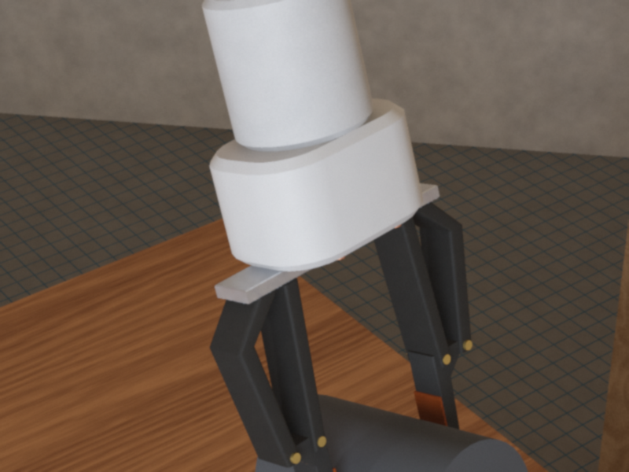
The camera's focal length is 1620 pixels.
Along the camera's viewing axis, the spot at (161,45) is 3.2 m out.
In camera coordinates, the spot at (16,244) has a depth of 2.9 m.
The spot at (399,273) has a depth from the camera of 0.7 m.
